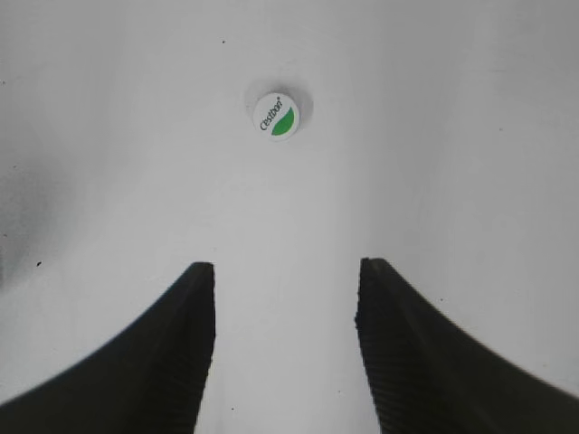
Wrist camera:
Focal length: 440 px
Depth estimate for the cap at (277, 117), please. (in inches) About 11.0 in from the camera.
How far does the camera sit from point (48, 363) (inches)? 13.4 in or so.
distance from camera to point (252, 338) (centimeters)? The depth is 32.9 cm.
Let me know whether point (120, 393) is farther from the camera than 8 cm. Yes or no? no
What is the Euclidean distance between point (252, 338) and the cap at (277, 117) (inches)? Looks like 6.4 in.
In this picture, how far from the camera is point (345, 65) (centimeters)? Point (345, 65) sits about 28.0 cm away.
